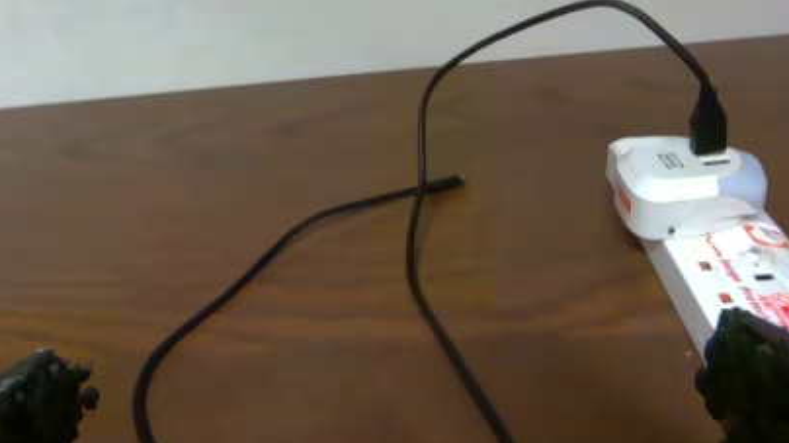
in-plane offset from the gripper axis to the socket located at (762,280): 182mm to the right, 100mm down
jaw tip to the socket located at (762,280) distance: 269mm
